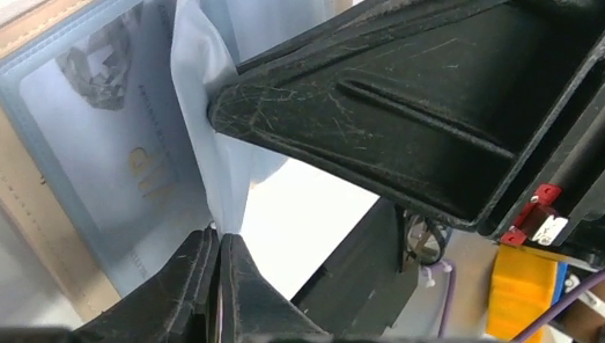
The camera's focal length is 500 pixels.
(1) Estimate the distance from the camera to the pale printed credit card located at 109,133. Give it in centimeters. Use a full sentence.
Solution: The pale printed credit card located at 109,133 appears at a camera distance of 13.9 cm.
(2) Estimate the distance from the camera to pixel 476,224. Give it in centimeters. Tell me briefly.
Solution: Pixel 476,224 appears at a camera distance of 14.3 cm.
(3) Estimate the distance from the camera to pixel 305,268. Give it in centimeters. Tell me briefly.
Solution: Pixel 305,268 appears at a camera distance of 27.8 cm.
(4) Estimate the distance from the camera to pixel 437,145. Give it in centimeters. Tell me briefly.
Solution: Pixel 437,145 appears at a camera distance of 13.9 cm.
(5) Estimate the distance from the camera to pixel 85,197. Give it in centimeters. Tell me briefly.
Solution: Pixel 85,197 appears at a camera distance of 13.7 cm.
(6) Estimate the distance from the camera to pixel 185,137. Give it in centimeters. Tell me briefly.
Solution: Pixel 185,137 appears at a camera distance of 16.4 cm.
